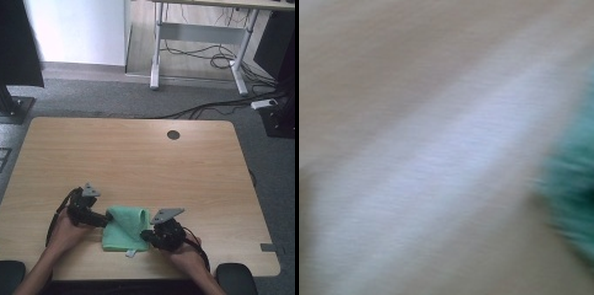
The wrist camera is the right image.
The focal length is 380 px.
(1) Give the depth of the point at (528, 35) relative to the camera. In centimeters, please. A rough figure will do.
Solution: About 13 cm
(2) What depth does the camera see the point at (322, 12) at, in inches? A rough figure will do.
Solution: About 5 in
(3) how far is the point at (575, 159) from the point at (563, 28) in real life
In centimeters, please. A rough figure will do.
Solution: About 6 cm
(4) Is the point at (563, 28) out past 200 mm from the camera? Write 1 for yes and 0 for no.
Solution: 0
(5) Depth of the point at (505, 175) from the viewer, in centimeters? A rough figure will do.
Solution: About 11 cm
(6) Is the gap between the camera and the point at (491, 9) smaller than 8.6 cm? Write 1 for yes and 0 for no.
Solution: 0
